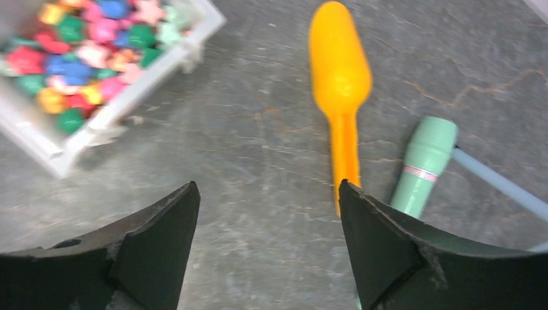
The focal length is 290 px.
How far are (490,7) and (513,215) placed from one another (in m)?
0.28

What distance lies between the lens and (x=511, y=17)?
1.241ft

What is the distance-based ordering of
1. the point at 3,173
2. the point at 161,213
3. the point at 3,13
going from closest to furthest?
the point at 161,213 < the point at 3,13 < the point at 3,173

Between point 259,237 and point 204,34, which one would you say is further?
point 259,237

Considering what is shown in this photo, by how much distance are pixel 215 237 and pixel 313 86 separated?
18.9 centimetres

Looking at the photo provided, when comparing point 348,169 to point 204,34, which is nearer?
point 204,34

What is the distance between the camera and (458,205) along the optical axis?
382mm

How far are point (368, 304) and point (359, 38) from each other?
297 millimetres

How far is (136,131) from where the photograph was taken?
0.908 feet

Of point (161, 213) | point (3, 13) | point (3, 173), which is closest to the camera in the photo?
point (161, 213)

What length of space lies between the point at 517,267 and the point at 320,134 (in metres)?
0.28

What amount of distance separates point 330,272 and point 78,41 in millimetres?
339

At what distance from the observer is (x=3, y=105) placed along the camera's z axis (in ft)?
0.70

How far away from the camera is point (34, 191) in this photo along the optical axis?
259mm

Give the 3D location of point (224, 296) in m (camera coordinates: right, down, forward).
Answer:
(-0.053, 0.151, 0.311)

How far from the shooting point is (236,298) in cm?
31.5

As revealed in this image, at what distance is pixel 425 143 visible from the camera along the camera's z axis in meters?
0.32

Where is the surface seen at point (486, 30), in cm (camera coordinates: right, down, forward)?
(26.8, -15.7, 37.0)

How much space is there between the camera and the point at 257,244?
31.6 cm

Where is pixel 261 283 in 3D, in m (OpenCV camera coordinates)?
(-0.014, 0.142, 0.320)

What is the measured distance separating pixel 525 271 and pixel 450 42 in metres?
0.39

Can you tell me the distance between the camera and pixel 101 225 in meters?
0.28
